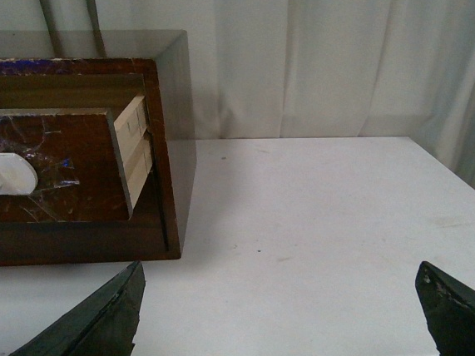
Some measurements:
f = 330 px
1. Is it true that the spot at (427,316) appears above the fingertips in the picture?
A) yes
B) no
B) no
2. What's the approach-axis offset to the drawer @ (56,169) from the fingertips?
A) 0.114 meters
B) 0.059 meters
A) 0.114 meters
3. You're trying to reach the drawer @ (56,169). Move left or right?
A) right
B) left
B) left
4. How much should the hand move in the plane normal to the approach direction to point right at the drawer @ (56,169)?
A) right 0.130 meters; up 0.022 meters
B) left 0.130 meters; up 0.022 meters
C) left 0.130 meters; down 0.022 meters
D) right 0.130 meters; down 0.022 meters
C) left 0.130 meters; down 0.022 meters
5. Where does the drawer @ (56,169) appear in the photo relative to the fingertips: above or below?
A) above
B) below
A) above
